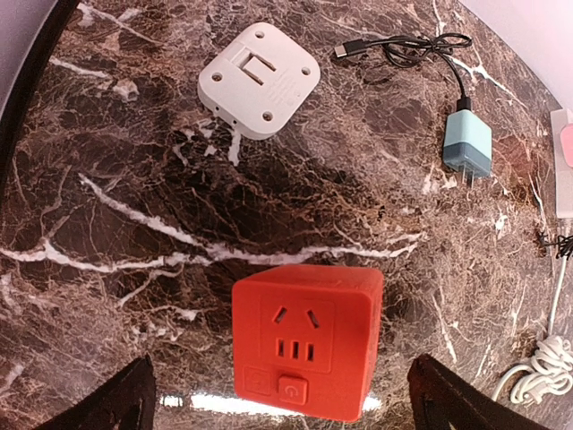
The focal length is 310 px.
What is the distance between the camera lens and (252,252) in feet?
0.578

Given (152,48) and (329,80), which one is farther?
(329,80)

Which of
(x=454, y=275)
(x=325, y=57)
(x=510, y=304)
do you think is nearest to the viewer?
(x=325, y=57)

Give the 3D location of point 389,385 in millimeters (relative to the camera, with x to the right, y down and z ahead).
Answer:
(88, 134, 208)

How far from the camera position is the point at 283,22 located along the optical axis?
0.183 m

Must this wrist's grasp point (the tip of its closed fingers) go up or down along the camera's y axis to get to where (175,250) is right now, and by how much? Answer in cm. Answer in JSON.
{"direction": "up", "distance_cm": 3.5}

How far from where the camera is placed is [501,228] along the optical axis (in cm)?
25.3

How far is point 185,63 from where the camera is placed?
0.164 metres

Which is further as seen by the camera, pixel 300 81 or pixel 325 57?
pixel 325 57

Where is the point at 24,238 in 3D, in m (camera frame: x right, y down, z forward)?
(-0.146, 0.013, 0.134)

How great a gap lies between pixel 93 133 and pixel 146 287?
92 millimetres

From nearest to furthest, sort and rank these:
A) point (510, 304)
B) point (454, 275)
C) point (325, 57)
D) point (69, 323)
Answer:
point (69, 323) < point (325, 57) < point (454, 275) < point (510, 304)

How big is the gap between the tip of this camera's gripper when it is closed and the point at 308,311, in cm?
2.9

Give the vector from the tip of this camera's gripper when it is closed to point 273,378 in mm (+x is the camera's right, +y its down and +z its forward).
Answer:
(-5, 13, 24)

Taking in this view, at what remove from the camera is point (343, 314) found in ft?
0.358

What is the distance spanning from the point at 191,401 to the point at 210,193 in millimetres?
129

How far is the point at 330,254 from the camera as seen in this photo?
0.192 meters

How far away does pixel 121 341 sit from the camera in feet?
0.497

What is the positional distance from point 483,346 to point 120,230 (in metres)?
0.336

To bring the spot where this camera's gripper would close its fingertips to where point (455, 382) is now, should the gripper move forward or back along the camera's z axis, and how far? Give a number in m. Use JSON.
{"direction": "back", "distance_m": 0.024}

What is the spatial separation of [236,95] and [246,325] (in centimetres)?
11.7

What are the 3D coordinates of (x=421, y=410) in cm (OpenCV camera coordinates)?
(4.7, 6.4, 8.0)

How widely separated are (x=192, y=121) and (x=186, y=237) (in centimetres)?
6.6

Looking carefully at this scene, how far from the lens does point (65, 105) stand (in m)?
0.142

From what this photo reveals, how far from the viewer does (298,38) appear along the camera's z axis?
0.187m

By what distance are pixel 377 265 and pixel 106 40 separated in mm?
232

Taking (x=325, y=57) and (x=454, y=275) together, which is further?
(x=454, y=275)
